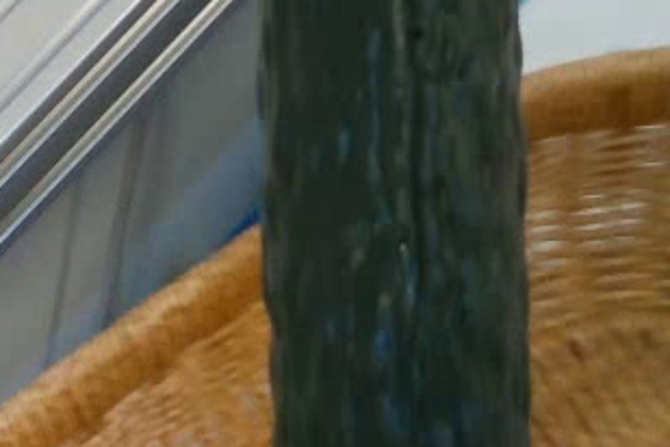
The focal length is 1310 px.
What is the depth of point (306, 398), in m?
0.142
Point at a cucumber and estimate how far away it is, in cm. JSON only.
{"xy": [397, 294], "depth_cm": 13.5}
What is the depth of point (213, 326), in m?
0.359
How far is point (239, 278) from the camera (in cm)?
35.8
